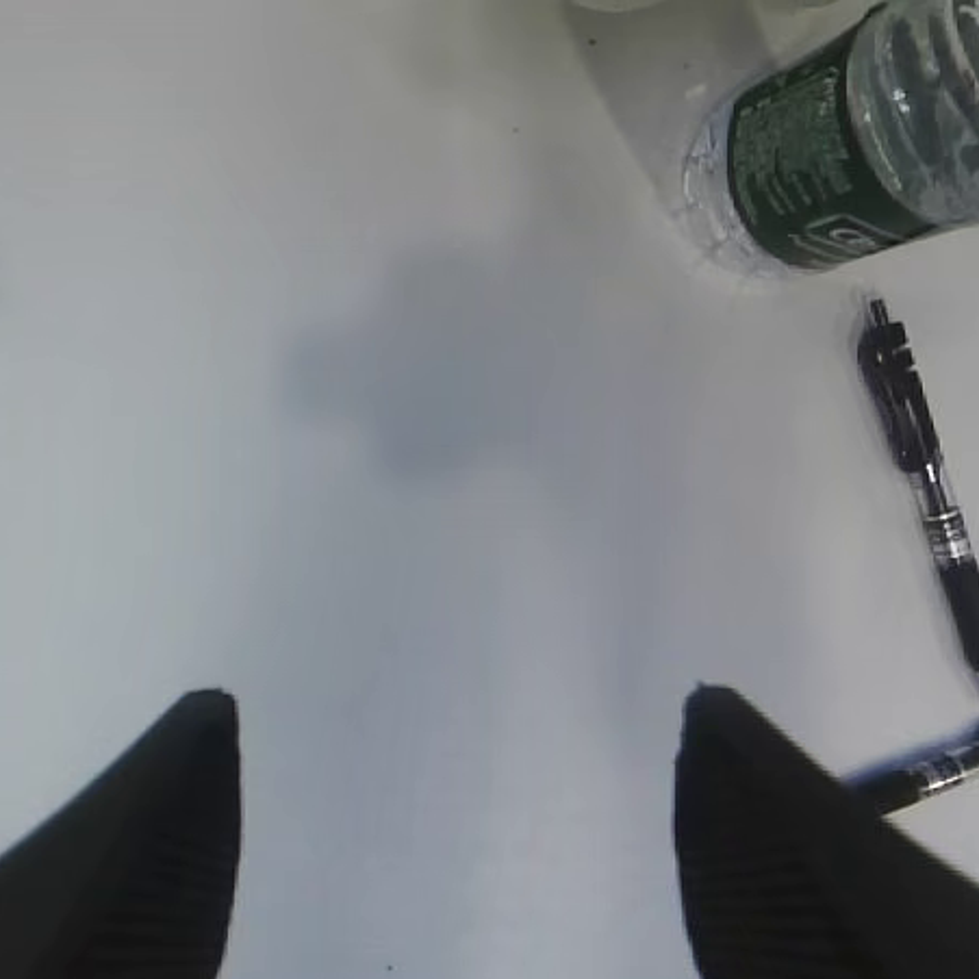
1. I want to know the distance between the gripper fingertips and the bottle at (895, 111).
[a] 207 mm
[b] 142 mm
[c] 301 mm
[d] 97 mm
a
